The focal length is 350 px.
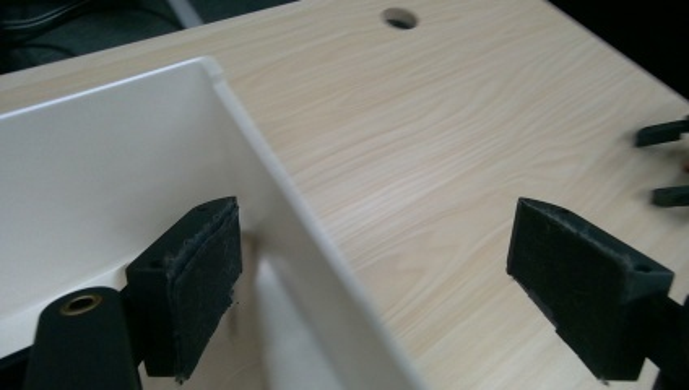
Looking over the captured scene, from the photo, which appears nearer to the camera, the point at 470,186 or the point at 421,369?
the point at 421,369

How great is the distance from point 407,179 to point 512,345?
161 millimetres

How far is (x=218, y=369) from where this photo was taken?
0.236 metres

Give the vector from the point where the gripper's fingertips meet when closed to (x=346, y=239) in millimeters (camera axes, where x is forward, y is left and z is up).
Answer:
(182, 8, -30)

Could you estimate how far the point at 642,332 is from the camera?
6.6cm

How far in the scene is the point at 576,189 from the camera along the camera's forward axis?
35.8 cm

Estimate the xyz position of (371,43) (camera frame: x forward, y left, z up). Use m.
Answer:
(0.432, -0.033, 0.187)

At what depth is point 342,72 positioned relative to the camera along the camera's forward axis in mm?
399

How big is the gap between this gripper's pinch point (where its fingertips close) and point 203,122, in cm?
15.3

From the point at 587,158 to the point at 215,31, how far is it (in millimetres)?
443

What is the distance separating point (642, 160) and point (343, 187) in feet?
1.134

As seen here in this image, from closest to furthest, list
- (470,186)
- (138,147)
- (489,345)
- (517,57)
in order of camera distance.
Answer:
1. (138,147)
2. (489,345)
3. (470,186)
4. (517,57)

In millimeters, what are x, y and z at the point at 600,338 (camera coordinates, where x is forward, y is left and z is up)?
(70, -51, -29)

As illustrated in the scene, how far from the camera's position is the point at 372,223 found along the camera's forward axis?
0.306m

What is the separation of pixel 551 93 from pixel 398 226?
0.287 metres

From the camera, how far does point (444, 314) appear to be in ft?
0.901

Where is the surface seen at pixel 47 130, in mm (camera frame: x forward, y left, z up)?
(175, 149, 32)

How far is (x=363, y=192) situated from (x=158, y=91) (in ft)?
0.600

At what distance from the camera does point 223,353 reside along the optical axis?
9.48 inches

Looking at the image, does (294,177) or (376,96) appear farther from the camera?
(376,96)

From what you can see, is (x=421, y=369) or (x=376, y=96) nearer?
(x=421, y=369)

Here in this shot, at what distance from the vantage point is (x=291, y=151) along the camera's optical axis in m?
0.334

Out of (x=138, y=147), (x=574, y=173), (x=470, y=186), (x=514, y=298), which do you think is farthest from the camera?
(x=574, y=173)

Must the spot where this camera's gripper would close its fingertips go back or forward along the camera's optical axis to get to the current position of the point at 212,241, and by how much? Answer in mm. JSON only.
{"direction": "back", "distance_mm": 35}

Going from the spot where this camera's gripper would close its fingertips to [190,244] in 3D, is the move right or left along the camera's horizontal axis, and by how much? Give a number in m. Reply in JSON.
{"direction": "left", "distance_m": 0.041}

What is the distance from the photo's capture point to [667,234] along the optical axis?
1.125 feet
